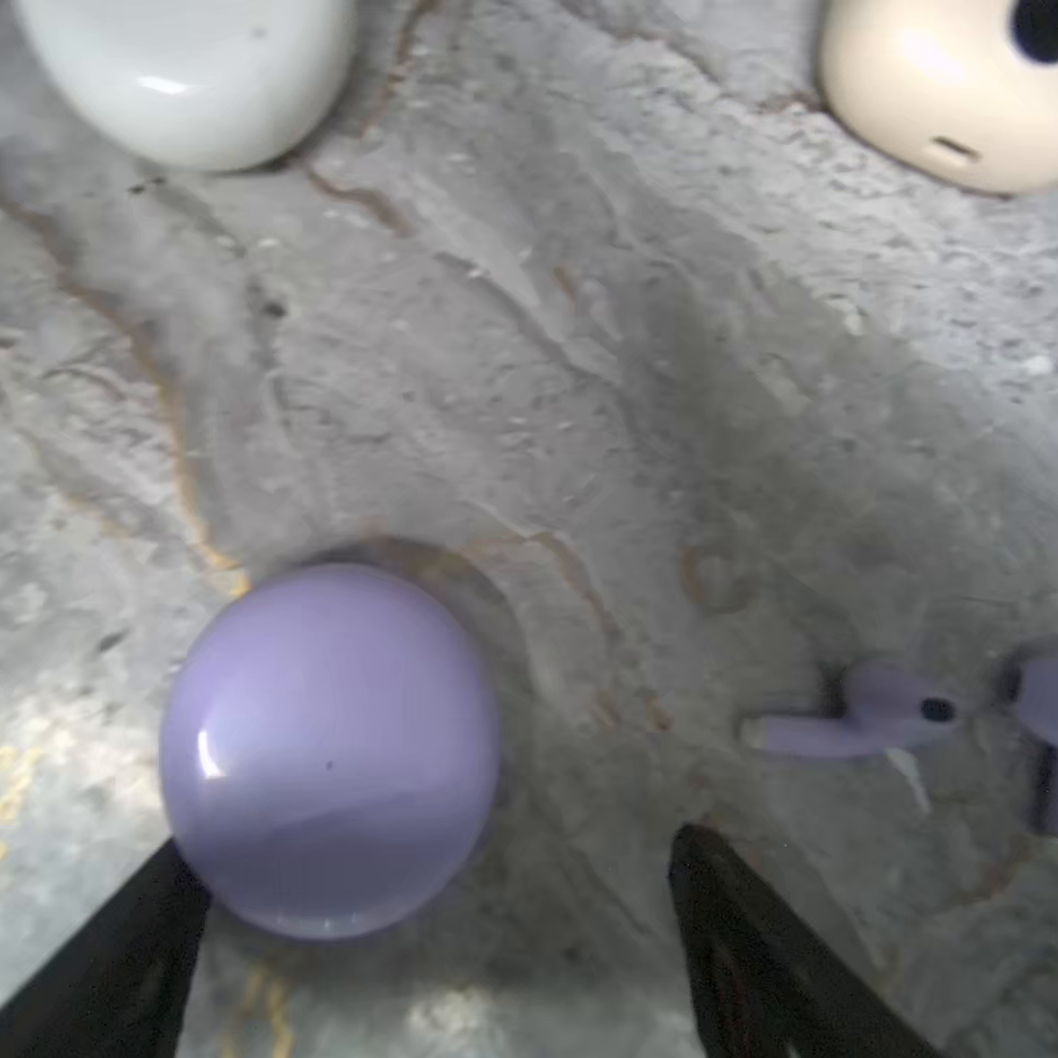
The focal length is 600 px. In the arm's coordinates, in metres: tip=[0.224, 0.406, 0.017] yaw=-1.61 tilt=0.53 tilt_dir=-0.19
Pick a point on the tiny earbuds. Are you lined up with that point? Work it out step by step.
Tiny earbuds: at (824, 738)
Spot straight below the gripper: (436, 867)
Error right in the picture ≈ 0.068 m
Error up in the picture ≈ 0.016 m
Picture right, in the arm's axes = (cos(yaw), sin(yaw)) = (cos(-1.61), sin(-1.61)) = (-0.039, -0.999)
Picture up, in the arm's axes = (-sin(yaw), cos(yaw)) = (0.999, -0.039)
Move = error right × picture right + error up × picture up = 0.068 × (-0.039, -0.999) + 0.016 × (0.999, -0.039) = (0.013, -0.069) m
Target = tip + move = (0.224, 0.406) + (0.013, -0.069) = (0.237, 0.337) m
Length of the move = √(0.013² + (-0.069)²) = 0.070 m
Lined up (within 0.02 m)? 0.070 ≥ 0.02, so no
